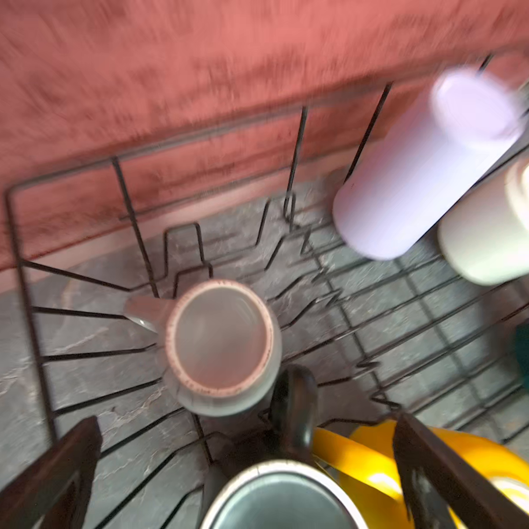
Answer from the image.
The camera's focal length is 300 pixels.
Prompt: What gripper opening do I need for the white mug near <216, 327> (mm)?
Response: 58 mm

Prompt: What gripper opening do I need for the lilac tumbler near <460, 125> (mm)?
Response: 68 mm

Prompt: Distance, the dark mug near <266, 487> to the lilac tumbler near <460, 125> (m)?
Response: 0.212 m

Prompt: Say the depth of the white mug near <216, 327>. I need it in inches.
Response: 5.8 in

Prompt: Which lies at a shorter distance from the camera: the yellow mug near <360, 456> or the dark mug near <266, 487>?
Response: The dark mug

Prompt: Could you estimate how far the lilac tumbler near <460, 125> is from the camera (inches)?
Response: 7.0 in

